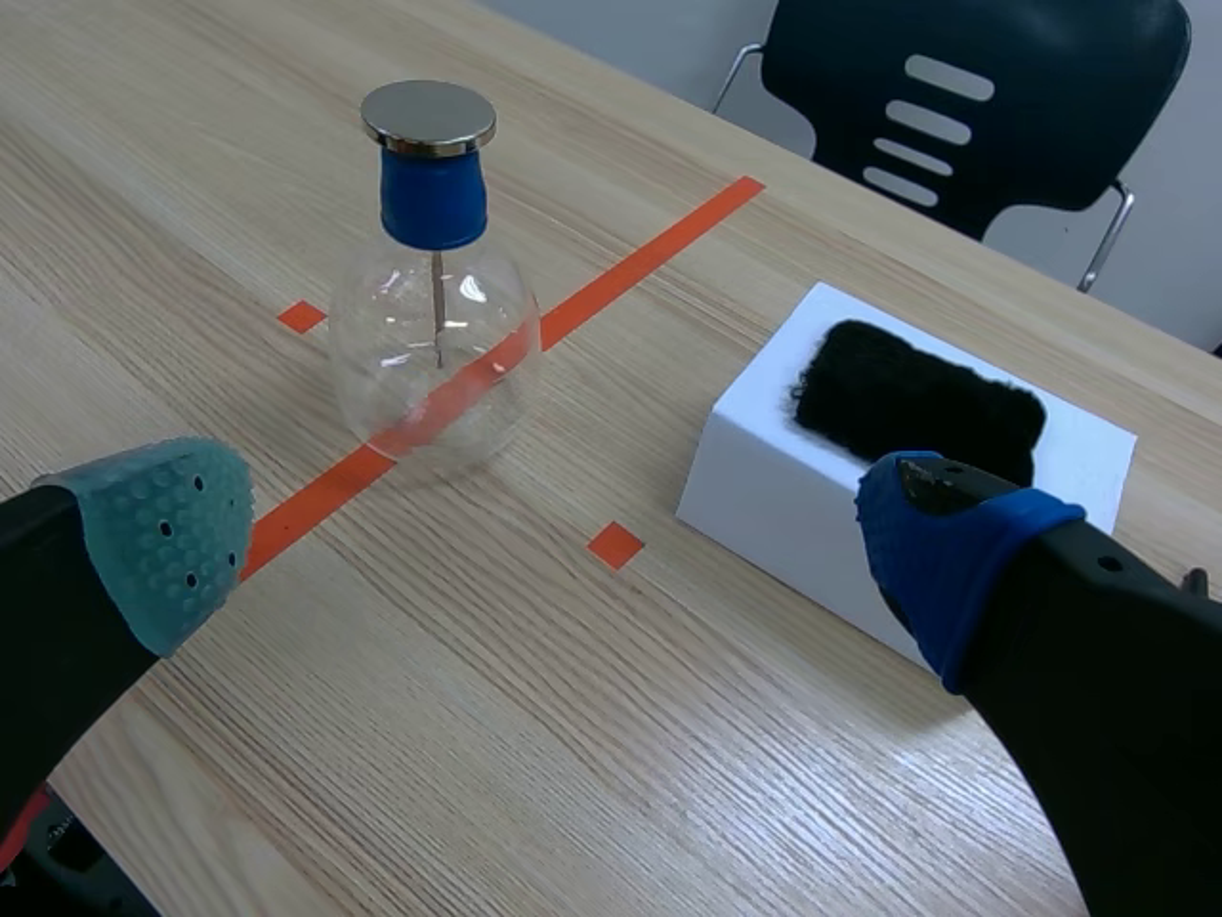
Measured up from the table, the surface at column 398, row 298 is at 9.0cm.
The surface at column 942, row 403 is 8.6cm above the table.
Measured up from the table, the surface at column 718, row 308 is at 0.0cm.
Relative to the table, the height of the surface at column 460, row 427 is 3.4cm.
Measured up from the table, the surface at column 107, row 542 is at 20.7cm.
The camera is 28.9cm above the table.
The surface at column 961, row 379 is 8.8cm above the table.
